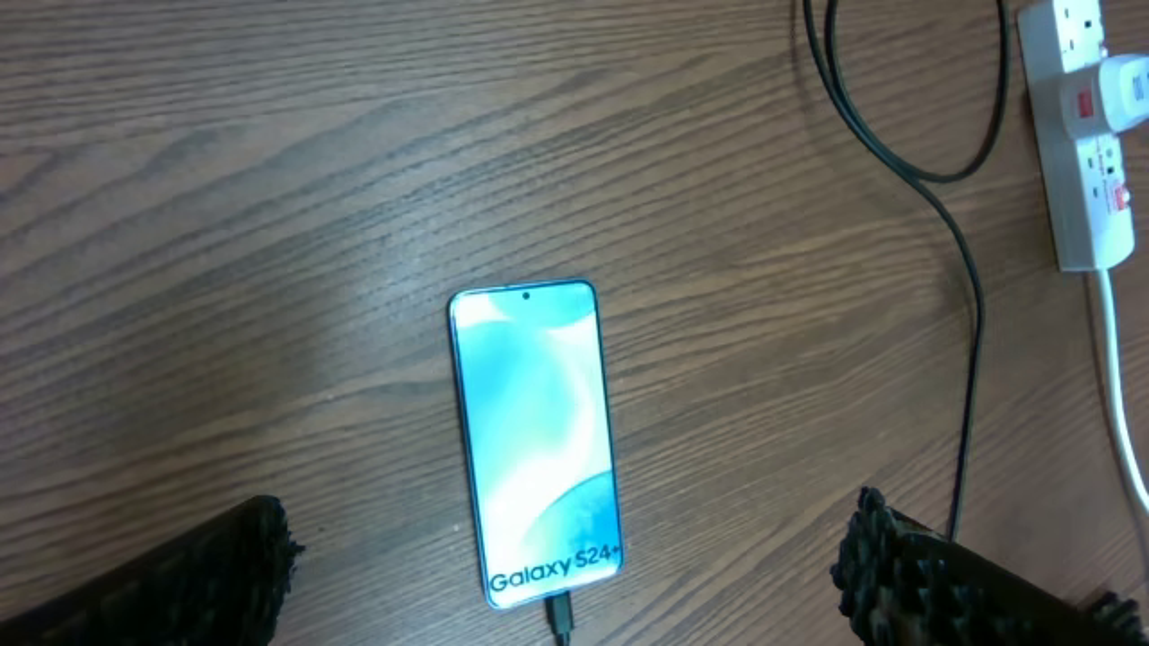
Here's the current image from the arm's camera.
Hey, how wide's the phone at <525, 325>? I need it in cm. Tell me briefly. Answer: Somewhere near 7.4 centimetres.
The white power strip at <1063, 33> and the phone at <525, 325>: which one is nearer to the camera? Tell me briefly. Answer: The phone.
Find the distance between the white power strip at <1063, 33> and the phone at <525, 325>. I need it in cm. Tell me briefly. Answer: Somewhere around 44.5 centimetres.
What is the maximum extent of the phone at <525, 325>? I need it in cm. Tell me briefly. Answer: close to 15.7 centimetres
